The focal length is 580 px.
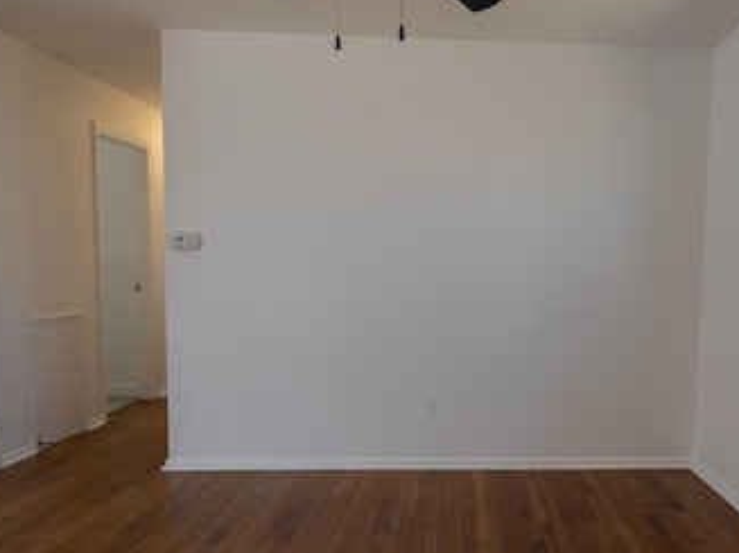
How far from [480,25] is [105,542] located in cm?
309

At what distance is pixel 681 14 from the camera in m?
2.76

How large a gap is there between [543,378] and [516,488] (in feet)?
2.22

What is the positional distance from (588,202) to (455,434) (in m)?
1.62

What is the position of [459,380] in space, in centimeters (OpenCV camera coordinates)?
(57, 63, 343)

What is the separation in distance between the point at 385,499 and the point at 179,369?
147 cm

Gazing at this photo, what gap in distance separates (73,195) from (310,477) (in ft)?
8.60

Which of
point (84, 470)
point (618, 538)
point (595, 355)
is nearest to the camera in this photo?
point (618, 538)

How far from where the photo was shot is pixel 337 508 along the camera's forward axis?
2.99m

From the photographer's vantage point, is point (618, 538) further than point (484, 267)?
No

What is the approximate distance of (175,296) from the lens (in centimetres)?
372

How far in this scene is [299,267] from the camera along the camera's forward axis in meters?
3.60

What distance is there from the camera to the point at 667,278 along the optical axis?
10.5ft

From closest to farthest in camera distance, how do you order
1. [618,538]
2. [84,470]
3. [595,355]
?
[618,538], [595,355], [84,470]

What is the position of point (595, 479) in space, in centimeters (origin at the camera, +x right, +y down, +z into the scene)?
(132, 119, 310)

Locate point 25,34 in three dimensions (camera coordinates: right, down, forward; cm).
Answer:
(-188, -138, 404)

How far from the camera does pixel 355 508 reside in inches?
117

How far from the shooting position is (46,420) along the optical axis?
175 inches

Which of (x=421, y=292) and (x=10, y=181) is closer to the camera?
(x=421, y=292)

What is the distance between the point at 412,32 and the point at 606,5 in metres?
1.09

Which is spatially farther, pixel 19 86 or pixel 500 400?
pixel 19 86

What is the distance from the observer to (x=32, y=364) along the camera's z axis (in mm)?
4276

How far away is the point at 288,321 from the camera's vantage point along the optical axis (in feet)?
11.9
